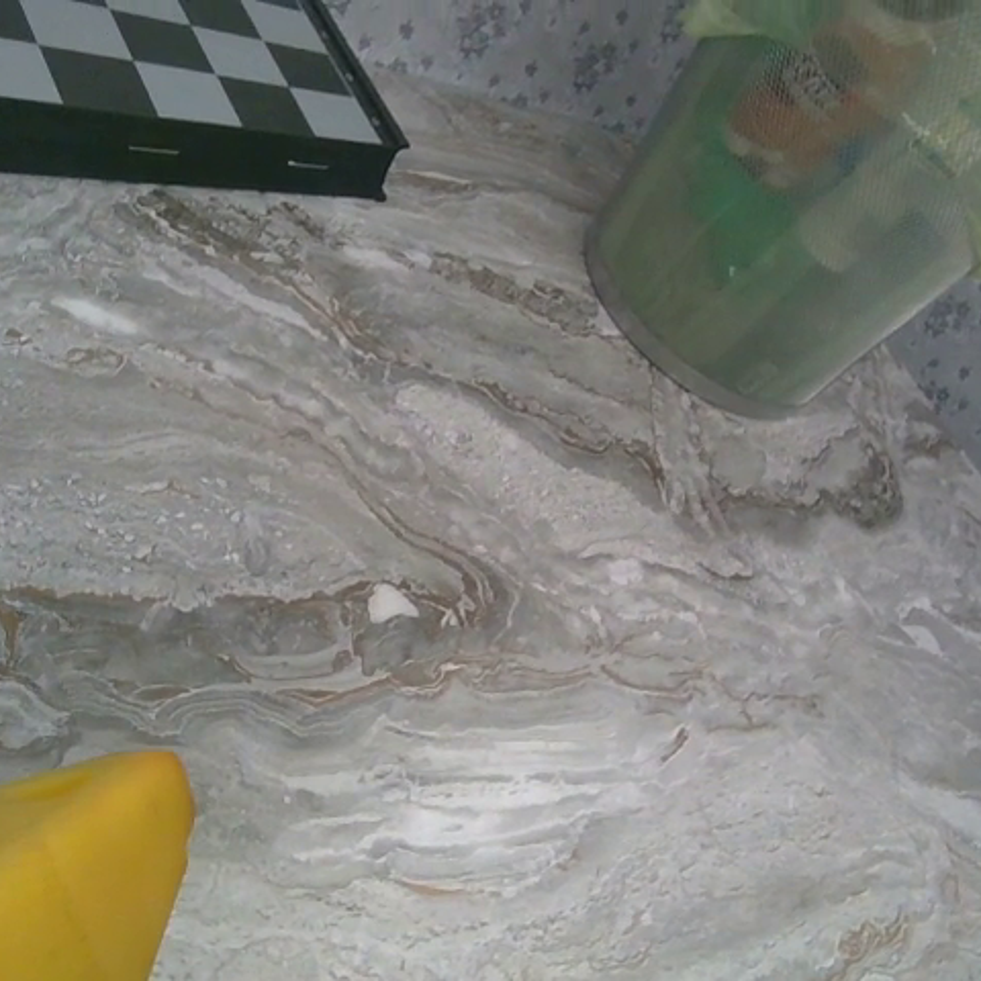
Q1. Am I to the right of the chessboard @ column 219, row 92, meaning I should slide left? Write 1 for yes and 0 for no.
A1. 1

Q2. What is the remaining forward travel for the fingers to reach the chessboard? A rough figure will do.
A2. 0.38 m.

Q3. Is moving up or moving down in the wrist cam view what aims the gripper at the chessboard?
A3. Up.

